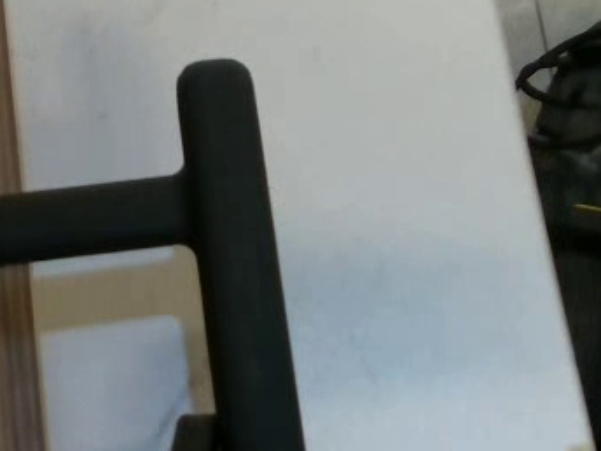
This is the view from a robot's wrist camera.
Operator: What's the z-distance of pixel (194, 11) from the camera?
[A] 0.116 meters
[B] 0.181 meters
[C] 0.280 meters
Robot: [C]
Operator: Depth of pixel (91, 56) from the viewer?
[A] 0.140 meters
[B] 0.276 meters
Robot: [B]
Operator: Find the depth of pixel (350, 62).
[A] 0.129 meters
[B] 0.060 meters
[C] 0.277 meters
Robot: [C]
